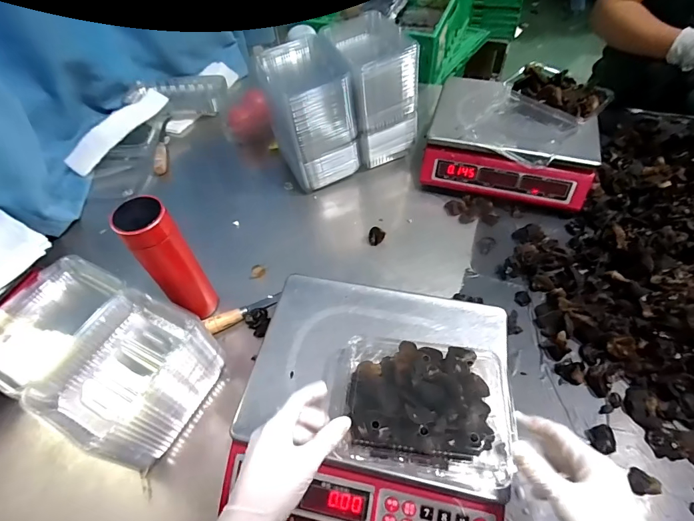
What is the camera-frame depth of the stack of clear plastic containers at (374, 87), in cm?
79.2
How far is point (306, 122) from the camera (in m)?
0.696
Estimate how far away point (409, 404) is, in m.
0.380
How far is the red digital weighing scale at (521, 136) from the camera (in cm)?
73.1
